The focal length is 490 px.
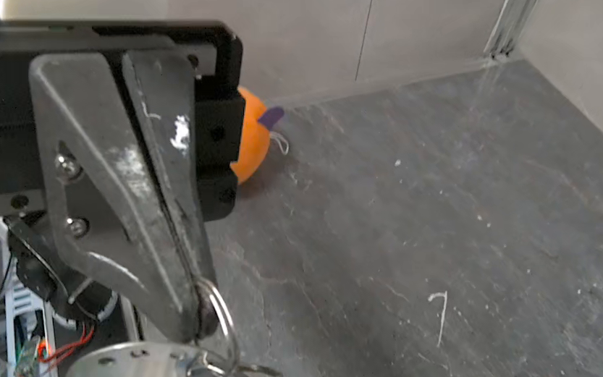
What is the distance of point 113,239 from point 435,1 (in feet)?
2.66

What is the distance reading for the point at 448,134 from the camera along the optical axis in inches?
29.53

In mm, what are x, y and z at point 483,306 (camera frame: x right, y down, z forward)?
(205, 129, 552)

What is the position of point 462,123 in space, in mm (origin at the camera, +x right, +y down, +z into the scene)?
(239, -86, 770)

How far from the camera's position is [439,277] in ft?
1.88

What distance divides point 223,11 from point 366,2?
8.97 inches

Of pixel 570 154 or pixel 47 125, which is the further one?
pixel 570 154

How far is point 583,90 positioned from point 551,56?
0.09m

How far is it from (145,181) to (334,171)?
55.8 cm

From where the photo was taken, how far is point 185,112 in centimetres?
14.4

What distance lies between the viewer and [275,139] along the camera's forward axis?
709 millimetres

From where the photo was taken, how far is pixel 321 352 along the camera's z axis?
0.49 m

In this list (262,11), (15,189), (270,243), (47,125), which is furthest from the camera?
(262,11)

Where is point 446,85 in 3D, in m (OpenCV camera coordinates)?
(0.230, -0.150, 0.832)

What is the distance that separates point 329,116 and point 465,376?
406mm

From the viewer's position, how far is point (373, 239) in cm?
60.3

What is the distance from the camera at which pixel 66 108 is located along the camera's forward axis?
5.13 inches

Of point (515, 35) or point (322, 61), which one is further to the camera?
point (515, 35)

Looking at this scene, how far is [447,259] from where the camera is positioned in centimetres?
59.2

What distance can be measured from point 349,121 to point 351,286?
0.28 meters

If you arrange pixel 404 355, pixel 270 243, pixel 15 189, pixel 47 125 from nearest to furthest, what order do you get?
pixel 47 125, pixel 15 189, pixel 404 355, pixel 270 243

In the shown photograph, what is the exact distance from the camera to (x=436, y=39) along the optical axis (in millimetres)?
910

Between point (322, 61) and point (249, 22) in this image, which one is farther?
point (322, 61)
